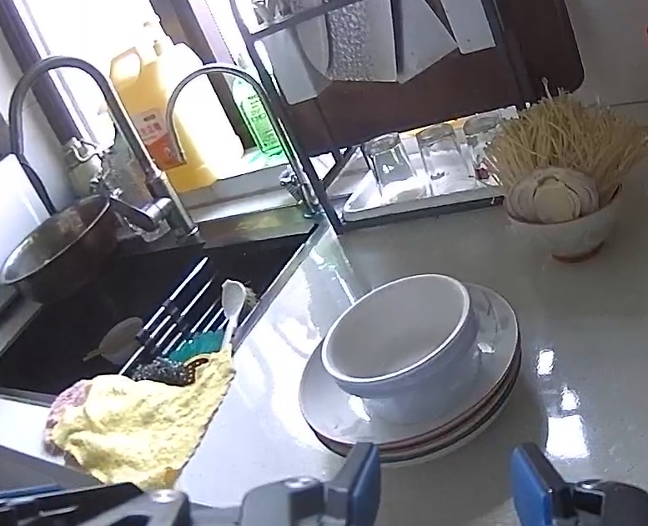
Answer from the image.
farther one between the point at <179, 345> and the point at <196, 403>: the point at <179, 345>
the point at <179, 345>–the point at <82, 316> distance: 41 centimetres
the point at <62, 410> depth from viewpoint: 74 centimetres
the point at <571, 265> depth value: 56 centimetres
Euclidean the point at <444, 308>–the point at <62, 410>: 53 centimetres
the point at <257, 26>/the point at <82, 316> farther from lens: the point at <82, 316>
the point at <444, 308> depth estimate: 49 centimetres
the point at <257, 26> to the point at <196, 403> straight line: 43 centimetres
